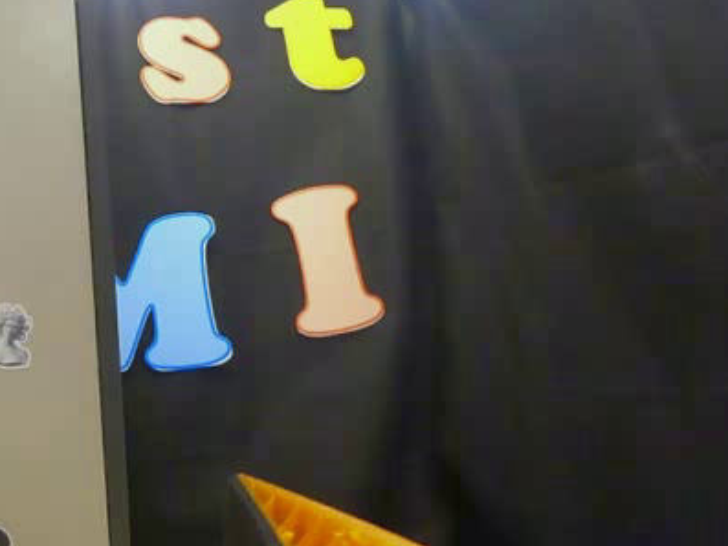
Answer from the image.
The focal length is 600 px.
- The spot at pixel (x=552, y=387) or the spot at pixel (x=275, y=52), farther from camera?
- The spot at pixel (x=275, y=52).
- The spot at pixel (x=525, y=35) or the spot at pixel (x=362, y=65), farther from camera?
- The spot at pixel (x=362, y=65).
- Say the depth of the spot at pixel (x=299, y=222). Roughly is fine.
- Approx. 1.00 m.
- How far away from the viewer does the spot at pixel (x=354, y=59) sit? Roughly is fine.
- Approx. 1.09 m.
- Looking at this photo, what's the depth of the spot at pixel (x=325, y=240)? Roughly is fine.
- Approx. 1.01 m.
